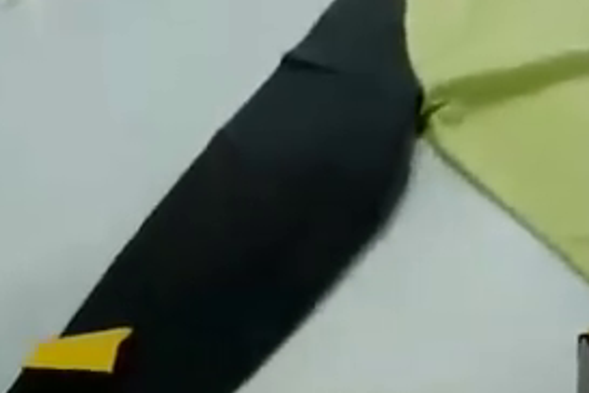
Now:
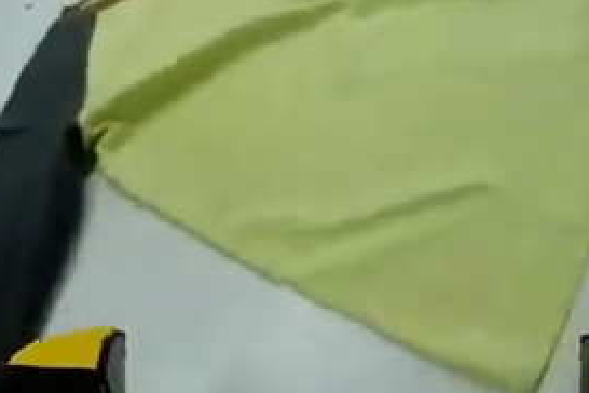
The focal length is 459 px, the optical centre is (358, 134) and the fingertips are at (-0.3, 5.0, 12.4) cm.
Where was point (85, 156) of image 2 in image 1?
[419, 122]
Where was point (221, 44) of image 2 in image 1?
[558, 62]
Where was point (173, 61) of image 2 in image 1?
[517, 64]
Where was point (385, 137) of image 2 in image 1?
out of view
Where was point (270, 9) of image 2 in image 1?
out of view
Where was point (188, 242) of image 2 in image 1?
[518, 231]
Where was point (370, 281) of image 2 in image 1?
out of view
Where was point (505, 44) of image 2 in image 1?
out of view
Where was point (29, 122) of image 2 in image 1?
[336, 64]
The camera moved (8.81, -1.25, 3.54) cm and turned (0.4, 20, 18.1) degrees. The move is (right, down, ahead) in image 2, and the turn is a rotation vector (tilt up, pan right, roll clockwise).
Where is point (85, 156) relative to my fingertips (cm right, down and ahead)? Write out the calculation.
In image 1: (419, 122)
Lens distortion: too large to triangulate
Depth ~ 21.3 cm
Right of the camera ~ -14.6 cm
Down from the camera ~ 1.2 cm
From the fingertips = (right, down, depth) - fingertips = (-14.6, 1.2, 21.3) - (-0.3, 5.0, 12.4) = (-14.3, -3.8, 8.9) cm
Is that point where the fingertips would close? no
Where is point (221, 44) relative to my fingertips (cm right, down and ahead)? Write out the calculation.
In image 1: (558, 62)
Lens distortion: too large to triangulate
Depth ~ 25.4 cm
Right of the camera ~ -8.0 cm
Down from the camera ~ -5.2 cm
From the fingertips = (right, down, depth) - fingertips = (-8.0, -5.2, 25.4) - (-0.3, 5.0, 12.4) = (-7.7, -10.2, 13.0) cm
Is that point where the fingertips would close? no
